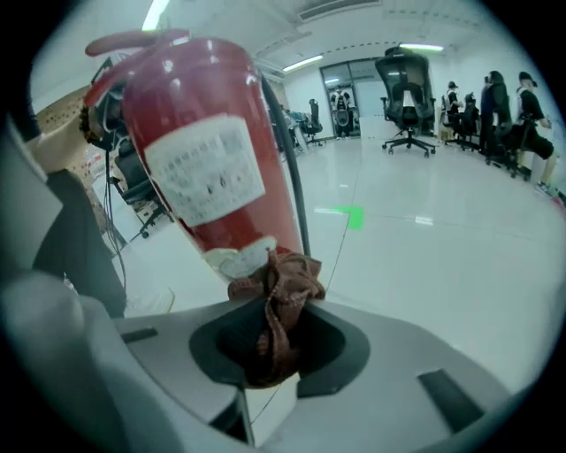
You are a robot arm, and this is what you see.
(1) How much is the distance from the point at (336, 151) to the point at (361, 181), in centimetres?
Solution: 130.7 cm
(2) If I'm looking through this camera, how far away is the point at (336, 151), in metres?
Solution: 1.700 m
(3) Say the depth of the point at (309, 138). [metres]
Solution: 3.434 m
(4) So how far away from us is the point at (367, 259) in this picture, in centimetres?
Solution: 31.1 cm
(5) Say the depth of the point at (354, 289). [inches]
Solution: 10.3 in
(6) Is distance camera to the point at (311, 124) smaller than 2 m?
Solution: No
